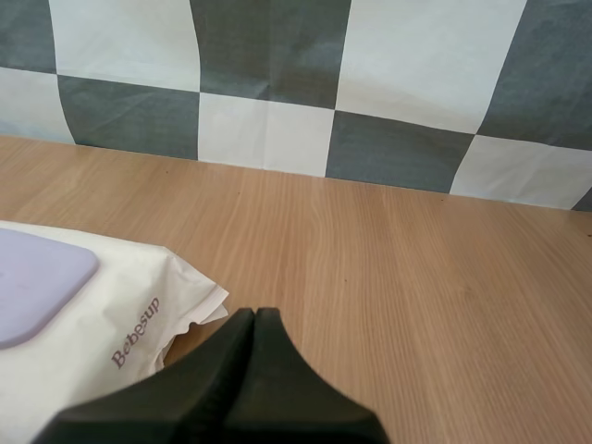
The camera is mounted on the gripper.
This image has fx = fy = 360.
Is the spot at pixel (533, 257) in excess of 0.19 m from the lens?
yes
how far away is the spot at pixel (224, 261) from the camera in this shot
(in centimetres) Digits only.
30.3
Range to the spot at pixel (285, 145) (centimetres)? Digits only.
42.8
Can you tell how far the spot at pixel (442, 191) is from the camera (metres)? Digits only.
0.443
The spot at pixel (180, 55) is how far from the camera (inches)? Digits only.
15.0
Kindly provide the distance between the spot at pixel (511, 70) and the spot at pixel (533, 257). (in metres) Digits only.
0.188
